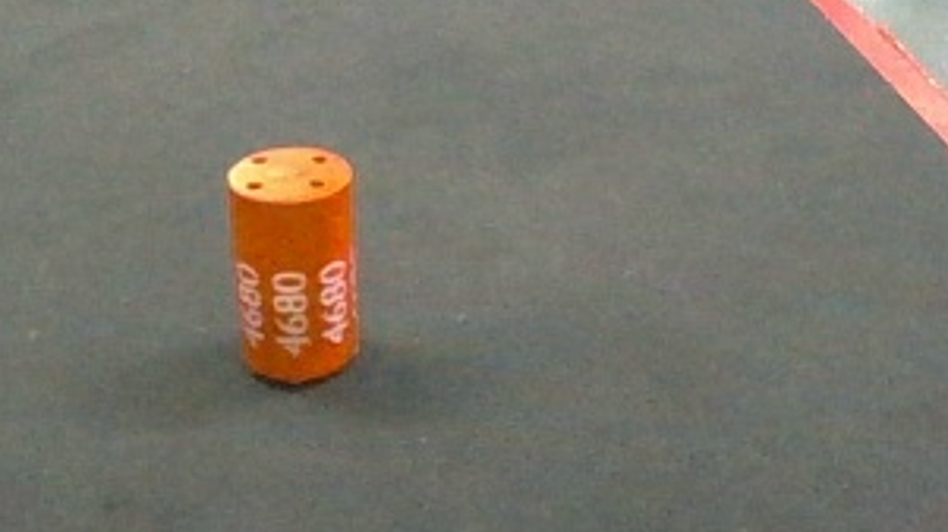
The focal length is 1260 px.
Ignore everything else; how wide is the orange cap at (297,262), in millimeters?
About 42 mm, judging by the image.
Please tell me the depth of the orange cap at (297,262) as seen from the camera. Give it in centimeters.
Approximately 44.1 cm.
